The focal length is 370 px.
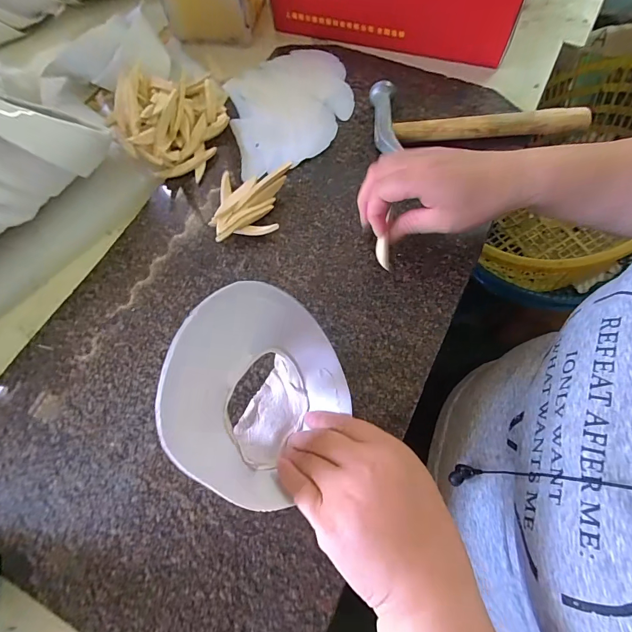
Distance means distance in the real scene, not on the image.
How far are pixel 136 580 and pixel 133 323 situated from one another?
0.206m

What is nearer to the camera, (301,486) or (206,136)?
(301,486)

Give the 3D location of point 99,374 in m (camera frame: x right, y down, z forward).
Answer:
(-0.190, 0.052, 0.339)

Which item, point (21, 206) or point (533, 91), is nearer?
point (21, 206)

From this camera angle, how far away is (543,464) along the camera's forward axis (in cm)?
22.4

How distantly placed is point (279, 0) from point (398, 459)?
590 mm

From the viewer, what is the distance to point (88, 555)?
0.930 feet

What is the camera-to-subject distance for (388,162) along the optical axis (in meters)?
0.314

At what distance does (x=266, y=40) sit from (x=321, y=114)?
0.200 metres

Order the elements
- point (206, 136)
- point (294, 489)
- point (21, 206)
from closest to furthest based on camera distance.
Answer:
point (294, 489), point (21, 206), point (206, 136)

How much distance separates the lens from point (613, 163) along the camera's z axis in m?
0.295

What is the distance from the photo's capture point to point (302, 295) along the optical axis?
35.5 cm

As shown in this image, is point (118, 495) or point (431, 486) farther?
point (118, 495)

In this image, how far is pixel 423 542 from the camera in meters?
0.186

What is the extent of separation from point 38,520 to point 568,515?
36.9 centimetres

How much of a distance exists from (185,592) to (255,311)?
211mm

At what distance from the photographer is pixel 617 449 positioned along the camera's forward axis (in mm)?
188

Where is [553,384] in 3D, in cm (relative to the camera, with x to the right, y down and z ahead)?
(16.5, 4.8, 24.4)

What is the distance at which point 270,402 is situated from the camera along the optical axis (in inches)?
12.13

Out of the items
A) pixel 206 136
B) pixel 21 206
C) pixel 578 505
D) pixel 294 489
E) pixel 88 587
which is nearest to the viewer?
pixel 578 505

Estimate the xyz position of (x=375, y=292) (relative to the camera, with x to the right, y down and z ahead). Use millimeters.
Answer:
(58, -22, 350)

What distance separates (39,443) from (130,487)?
0.089 m

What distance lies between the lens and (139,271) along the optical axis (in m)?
0.378
